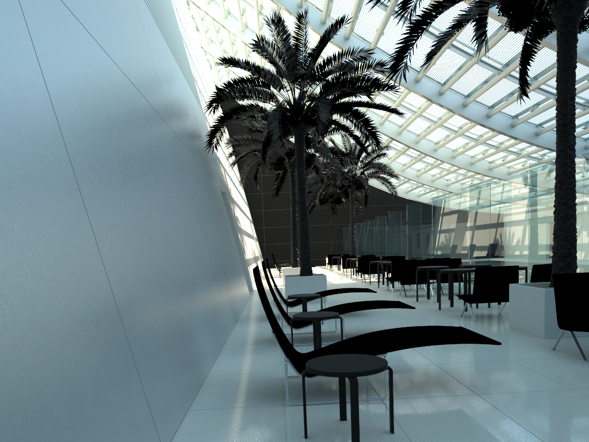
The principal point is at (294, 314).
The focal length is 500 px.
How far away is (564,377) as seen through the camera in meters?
4.65

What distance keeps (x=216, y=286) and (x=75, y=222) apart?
16.7ft

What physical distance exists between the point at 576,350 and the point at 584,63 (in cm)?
982

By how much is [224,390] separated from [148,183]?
2199mm

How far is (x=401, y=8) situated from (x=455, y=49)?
28.0ft

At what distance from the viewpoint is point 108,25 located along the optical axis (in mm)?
5197

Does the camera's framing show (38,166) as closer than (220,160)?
Yes

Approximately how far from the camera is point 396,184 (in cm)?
3618

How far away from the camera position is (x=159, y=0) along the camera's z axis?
446 inches

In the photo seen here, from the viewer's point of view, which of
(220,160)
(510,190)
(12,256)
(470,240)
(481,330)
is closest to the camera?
(12,256)

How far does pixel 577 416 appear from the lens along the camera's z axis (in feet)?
11.9

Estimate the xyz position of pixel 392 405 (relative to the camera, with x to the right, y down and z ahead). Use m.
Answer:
(0.67, 0.62, 3.43)

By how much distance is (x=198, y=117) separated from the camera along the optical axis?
13.3m

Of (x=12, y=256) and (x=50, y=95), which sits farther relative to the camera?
(x=50, y=95)

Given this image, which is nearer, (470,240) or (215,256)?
(215,256)

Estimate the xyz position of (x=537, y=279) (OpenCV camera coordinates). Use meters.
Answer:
(3.95, -0.56, 8.15)

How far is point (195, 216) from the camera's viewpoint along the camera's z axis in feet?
25.3

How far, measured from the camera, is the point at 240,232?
1826cm

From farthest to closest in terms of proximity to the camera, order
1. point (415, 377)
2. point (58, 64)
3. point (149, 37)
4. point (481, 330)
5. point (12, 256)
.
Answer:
point (149, 37)
point (481, 330)
point (415, 377)
point (58, 64)
point (12, 256)

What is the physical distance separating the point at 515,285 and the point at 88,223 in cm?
608

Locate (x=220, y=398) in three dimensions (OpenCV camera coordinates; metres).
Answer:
(-0.67, 0.75, 4.48)

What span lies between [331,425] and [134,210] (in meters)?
2.39

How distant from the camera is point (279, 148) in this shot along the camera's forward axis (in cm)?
1053
